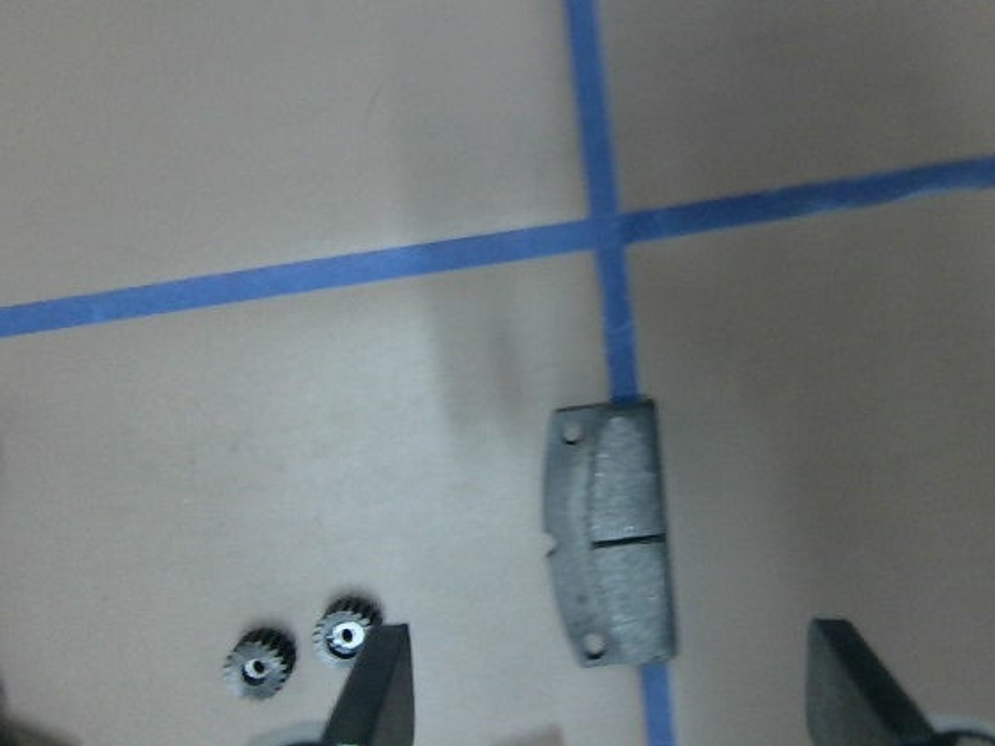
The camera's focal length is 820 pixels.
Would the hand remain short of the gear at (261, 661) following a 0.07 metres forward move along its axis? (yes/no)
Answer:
Yes
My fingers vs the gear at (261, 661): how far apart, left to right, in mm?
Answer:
Left by 108 millimetres
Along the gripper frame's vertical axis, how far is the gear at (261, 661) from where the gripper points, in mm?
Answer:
Down by 57 millimetres
